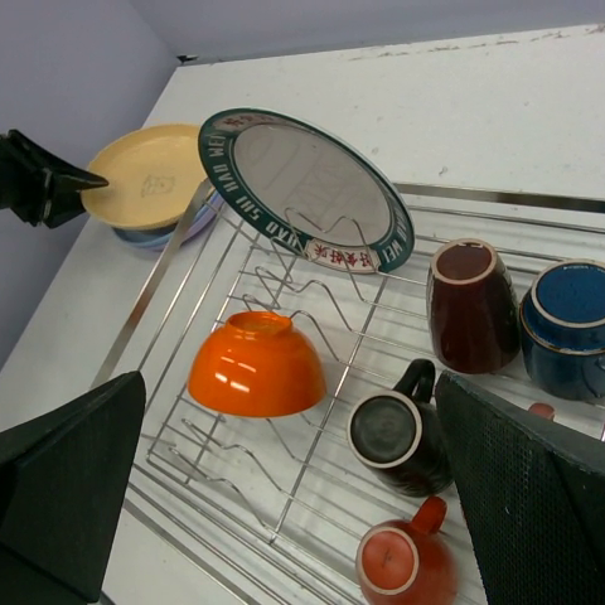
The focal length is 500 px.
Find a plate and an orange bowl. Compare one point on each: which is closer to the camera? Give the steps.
Plate: at (308, 192), depth ≈ 41.4 cm
Orange bowl: at (257, 368), depth ≈ 37.2 cm
Compare the depths: 37.2 < 41.4
Closer to the camera: orange bowl
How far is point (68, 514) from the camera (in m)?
0.099
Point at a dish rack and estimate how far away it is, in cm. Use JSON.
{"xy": [269, 503], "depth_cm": 43.7}
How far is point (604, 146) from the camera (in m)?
0.418
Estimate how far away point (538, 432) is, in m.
0.094
